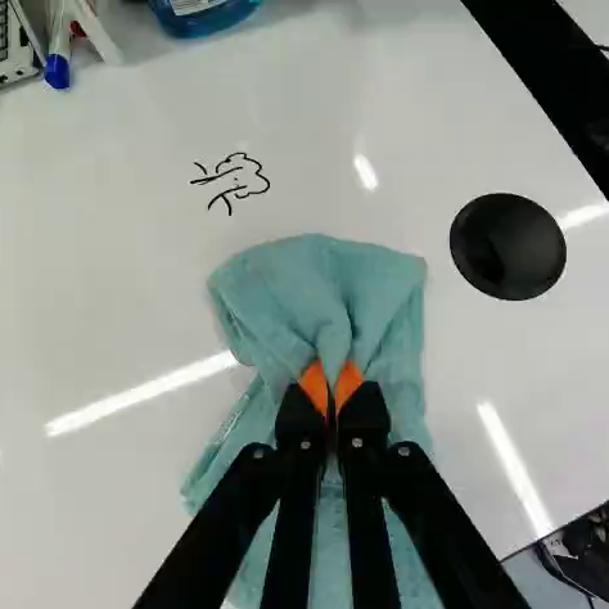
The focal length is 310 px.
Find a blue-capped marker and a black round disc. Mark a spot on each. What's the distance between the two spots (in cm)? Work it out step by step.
Blue-capped marker: at (59, 50), depth ≈ 27.3 cm
Black round disc: at (506, 248), depth ≈ 23.8 cm
Difference in the image plane ≈ 43.7 cm
Depth difference = 27.3 − 23.8 = 3.5 cm
Straight-line distance = √(difference in the image plane² + depth difference²) = √(43.7² + 3.5²) = 43.8 cm
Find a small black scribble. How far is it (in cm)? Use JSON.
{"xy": [234, 180], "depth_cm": 25.5}
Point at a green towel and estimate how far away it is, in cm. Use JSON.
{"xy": [319, 289], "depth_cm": 19.8}
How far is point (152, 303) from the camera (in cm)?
23.1
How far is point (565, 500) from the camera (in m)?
0.20
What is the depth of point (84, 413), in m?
0.21
